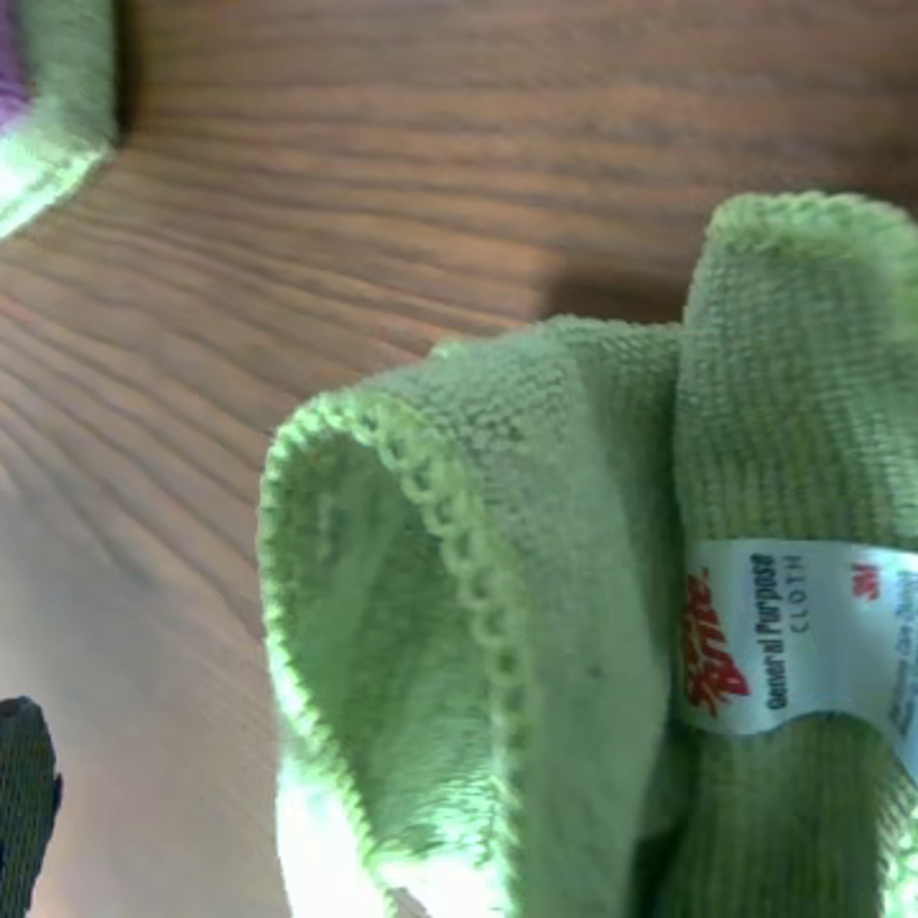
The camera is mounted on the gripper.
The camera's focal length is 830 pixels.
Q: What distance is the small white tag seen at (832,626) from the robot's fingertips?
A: 1.8 in away.
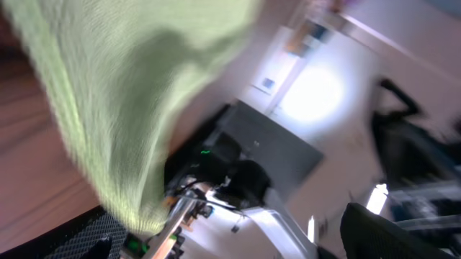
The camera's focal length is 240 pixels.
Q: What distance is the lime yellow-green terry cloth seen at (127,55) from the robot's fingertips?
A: 3.9 in away.
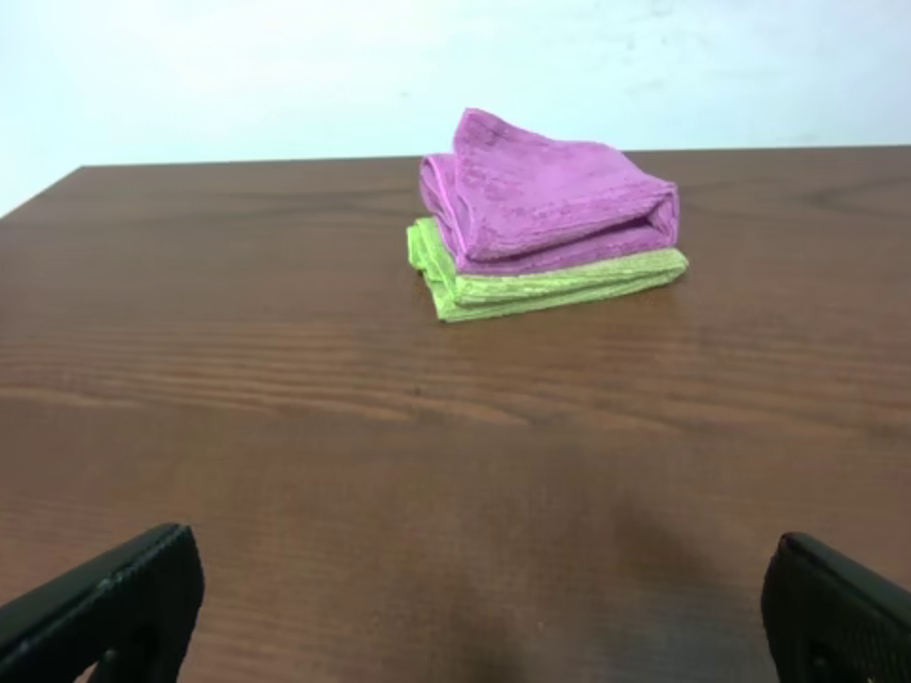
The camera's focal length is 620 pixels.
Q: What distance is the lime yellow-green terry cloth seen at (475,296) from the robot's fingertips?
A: 11.1 in away.
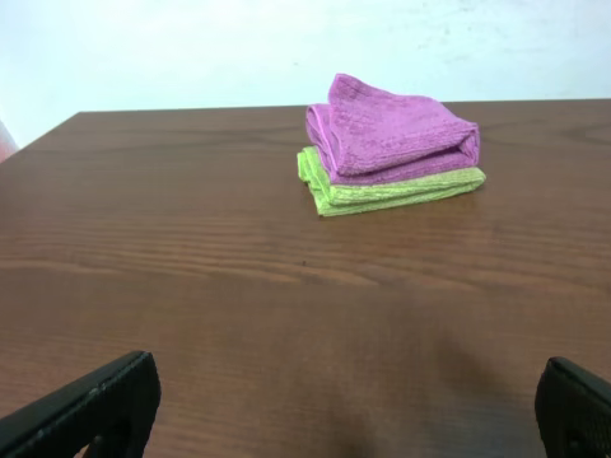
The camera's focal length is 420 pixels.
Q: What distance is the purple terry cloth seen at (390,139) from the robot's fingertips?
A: 11.7 in away.
